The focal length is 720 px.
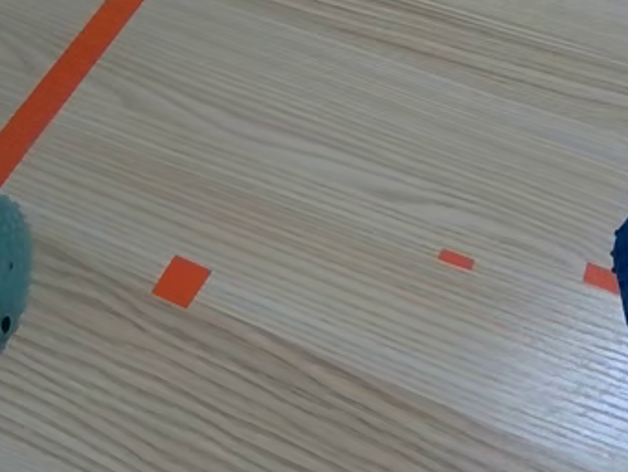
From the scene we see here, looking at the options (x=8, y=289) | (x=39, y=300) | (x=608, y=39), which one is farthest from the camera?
(x=608, y=39)

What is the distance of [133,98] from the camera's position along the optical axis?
366 millimetres

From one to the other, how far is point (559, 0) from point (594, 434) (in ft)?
0.73

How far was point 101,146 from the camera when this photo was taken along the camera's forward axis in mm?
356

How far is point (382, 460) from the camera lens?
280mm

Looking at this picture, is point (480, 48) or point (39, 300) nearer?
point (39, 300)

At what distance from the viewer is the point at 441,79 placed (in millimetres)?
353

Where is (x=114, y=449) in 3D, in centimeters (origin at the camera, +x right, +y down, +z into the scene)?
(-7.7, 8.4, 29.5)

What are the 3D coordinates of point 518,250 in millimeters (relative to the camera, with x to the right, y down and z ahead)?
(90, 6, 310)

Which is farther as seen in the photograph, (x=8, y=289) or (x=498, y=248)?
(x=498, y=248)

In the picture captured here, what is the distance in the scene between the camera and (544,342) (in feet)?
0.96

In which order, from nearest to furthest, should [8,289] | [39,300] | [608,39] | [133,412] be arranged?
[8,289] < [133,412] < [39,300] < [608,39]

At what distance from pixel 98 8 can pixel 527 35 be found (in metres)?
0.23

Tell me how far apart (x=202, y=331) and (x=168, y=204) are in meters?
0.06

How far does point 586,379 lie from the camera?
0.28m

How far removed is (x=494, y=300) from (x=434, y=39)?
0.14m

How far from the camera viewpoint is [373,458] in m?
0.28

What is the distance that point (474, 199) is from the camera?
0.32 meters

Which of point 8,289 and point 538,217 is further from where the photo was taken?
point 538,217

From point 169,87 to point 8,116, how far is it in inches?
3.17

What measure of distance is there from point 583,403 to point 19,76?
1.029 ft

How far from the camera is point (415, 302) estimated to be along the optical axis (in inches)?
12.02

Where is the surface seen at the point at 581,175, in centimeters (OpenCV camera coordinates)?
(12.4, -2.8, 32.2)
